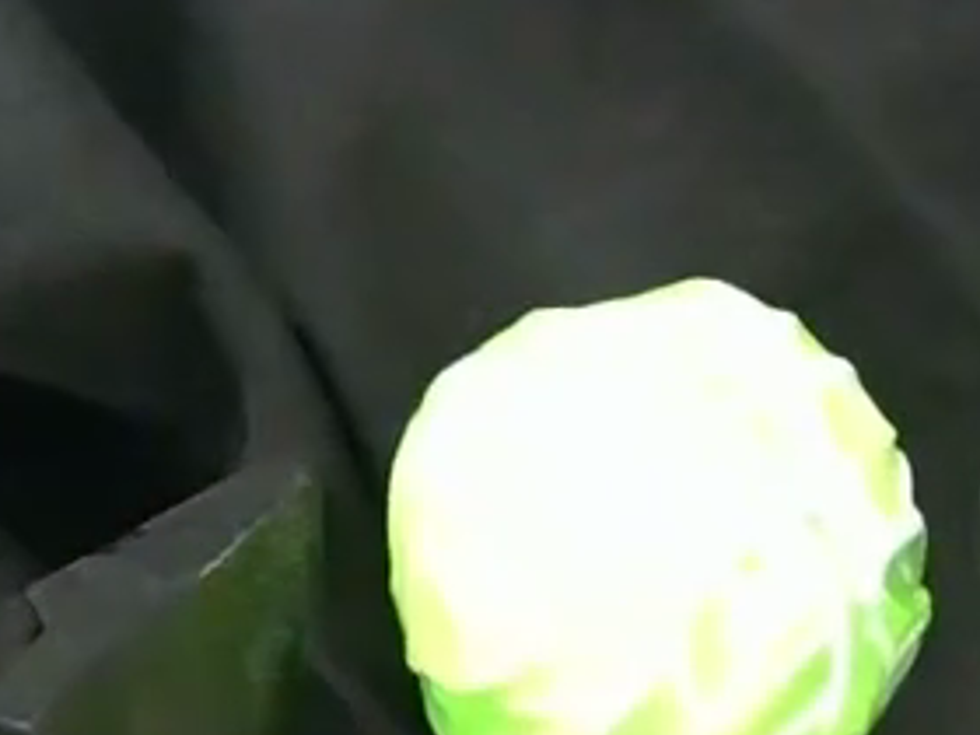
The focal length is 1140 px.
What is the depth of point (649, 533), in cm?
8.8
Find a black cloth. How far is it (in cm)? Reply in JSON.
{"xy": [932, 5], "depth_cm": 11.4}
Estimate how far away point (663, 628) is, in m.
0.086
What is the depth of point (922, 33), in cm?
11.5
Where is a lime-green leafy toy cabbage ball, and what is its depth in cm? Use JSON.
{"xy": [659, 537], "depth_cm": 8.8}
